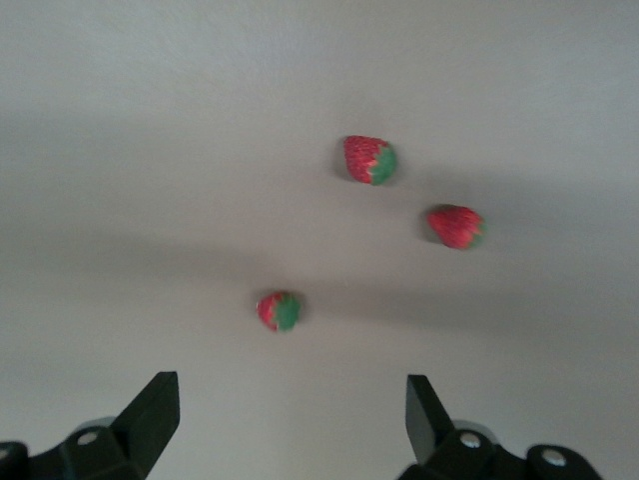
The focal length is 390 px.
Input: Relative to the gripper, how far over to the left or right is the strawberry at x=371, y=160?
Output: Right by 4.4cm.
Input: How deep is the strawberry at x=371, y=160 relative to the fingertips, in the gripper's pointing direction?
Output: 10.0cm.
